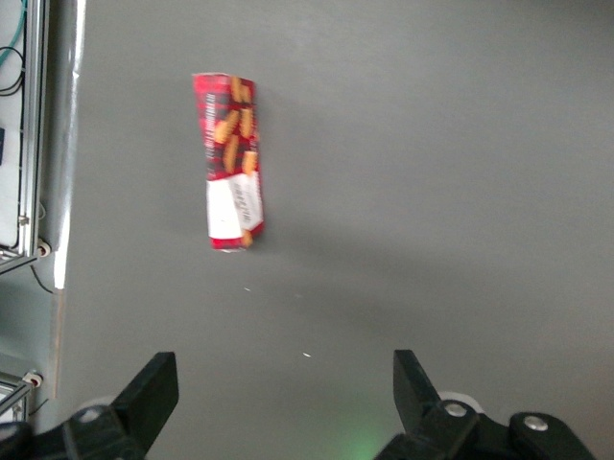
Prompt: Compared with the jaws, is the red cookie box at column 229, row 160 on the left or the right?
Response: The answer is left.

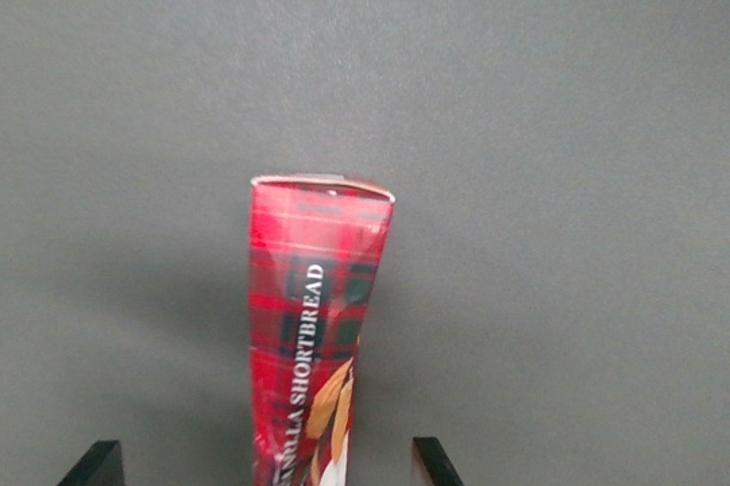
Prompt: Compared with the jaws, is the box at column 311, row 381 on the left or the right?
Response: The answer is right.

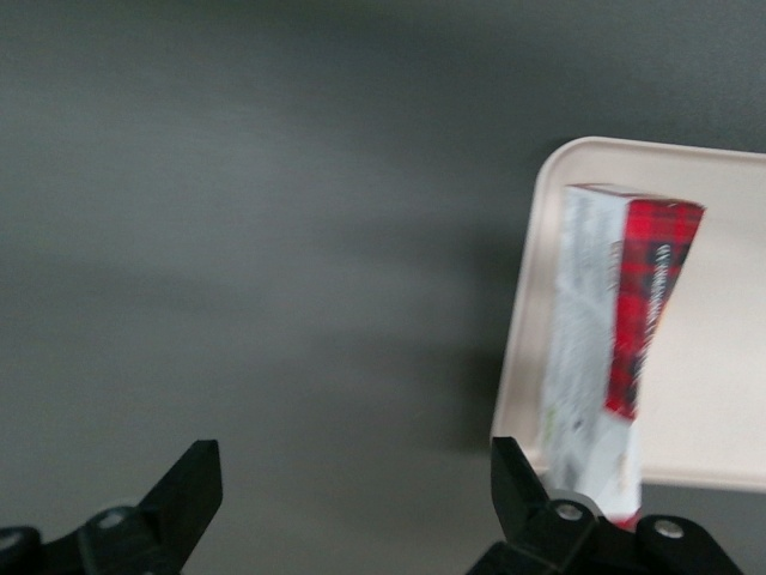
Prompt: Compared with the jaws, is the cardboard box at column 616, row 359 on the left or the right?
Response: The answer is right.

